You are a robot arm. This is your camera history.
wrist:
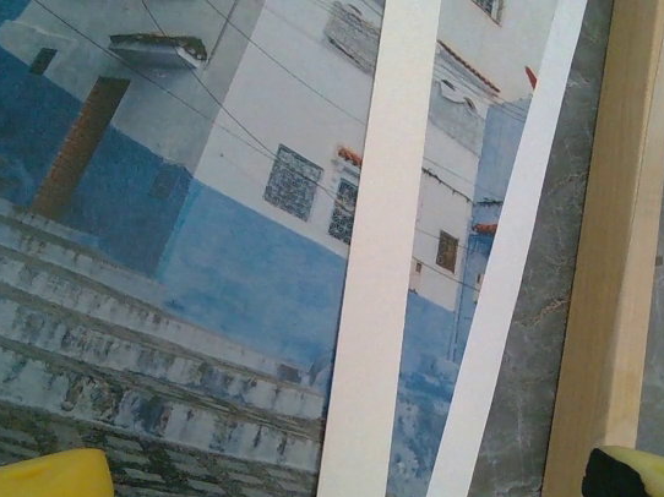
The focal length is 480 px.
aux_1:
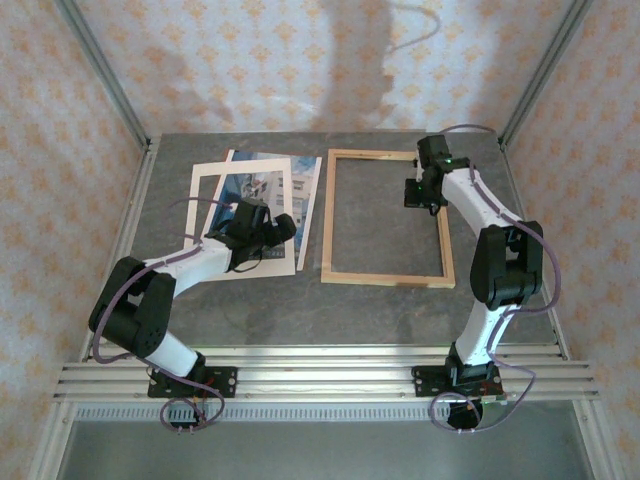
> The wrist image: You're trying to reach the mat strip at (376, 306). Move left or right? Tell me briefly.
I'd say right.
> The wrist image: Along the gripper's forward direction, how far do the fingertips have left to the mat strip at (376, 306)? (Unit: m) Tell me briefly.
Approximately 0.080 m.
